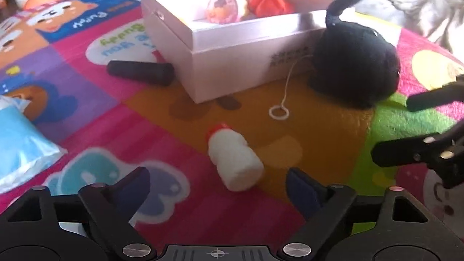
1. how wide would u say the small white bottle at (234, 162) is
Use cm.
roughly 2.4 centimetres
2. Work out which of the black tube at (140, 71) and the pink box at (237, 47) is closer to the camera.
the pink box
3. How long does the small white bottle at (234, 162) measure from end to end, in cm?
roughly 4.4 centimetres
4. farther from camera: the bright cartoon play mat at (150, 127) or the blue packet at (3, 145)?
the bright cartoon play mat
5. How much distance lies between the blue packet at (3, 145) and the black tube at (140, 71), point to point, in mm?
roughly 152 millimetres
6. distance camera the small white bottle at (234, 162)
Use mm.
roughly 154 millimetres
